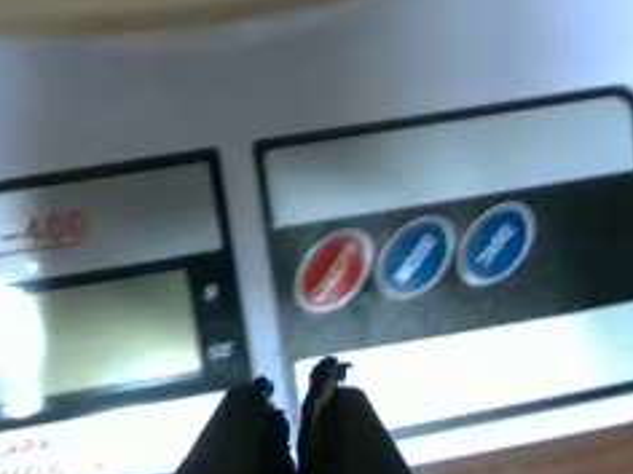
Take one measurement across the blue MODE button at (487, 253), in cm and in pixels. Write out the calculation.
True size ≈ 1.7 cm
Edge pixels: (462, 279), (530, 211)
Size in pixels = √((530 - 462)² + (279 - 211)²) = 96 px
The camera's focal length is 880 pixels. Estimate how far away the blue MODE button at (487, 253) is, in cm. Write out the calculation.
Depth = focal length × true size / size in pixels = 880 × 1.7 / 96 = 15.6 cm
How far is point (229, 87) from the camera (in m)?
0.144
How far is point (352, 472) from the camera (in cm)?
7.4
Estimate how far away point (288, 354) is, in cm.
14.9
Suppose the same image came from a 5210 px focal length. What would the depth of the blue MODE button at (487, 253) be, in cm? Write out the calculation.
Depth = focal length × true size / size in pixels = 5210 × 1.7 / 96 = 92.3 cm
